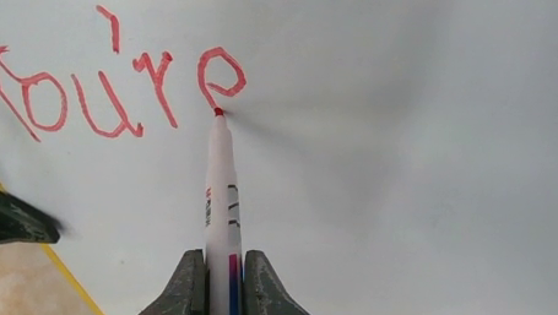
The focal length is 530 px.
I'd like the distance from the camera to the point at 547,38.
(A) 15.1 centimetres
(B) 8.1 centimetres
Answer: A
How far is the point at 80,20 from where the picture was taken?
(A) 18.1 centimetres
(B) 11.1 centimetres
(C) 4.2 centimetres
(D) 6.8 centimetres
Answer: A
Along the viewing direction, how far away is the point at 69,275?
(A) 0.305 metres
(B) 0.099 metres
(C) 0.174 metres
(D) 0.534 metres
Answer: A
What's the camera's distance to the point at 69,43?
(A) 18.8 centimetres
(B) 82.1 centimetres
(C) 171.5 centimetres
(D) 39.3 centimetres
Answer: A
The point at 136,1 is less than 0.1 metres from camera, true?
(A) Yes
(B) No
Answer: B
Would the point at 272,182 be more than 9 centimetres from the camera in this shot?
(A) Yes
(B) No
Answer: A
